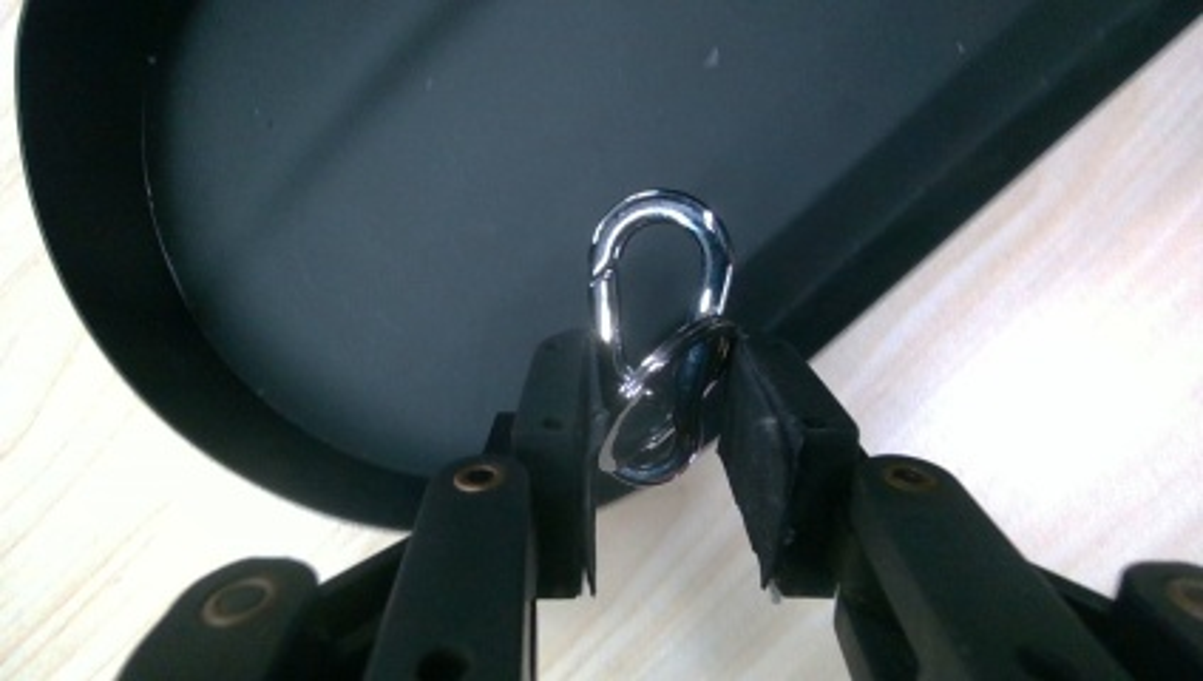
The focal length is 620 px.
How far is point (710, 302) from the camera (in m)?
0.098
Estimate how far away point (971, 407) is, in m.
0.153
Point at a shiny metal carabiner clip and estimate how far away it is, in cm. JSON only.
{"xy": [656, 390], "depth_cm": 10.5}
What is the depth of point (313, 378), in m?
0.147
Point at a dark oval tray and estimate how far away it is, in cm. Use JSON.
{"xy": [333, 174], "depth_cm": 14.0}
